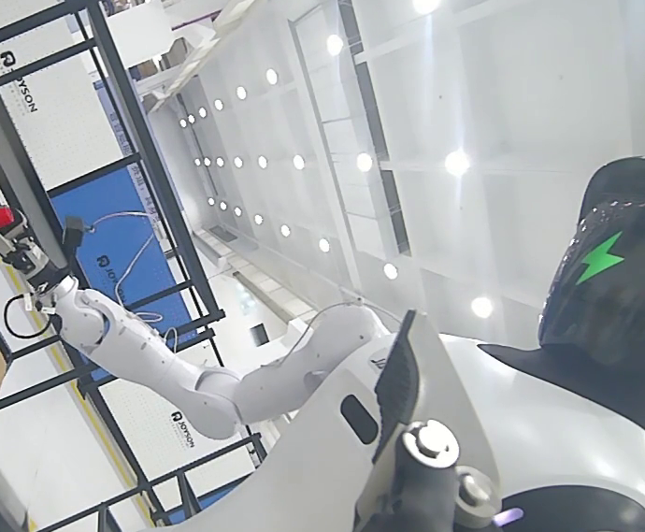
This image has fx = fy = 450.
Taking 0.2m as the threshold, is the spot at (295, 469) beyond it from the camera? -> Yes
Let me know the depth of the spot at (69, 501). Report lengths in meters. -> 2.075m
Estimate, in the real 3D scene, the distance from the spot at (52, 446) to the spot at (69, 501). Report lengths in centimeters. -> 32.3cm
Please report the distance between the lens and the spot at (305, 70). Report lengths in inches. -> 251.8in
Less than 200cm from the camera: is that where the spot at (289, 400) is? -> Yes
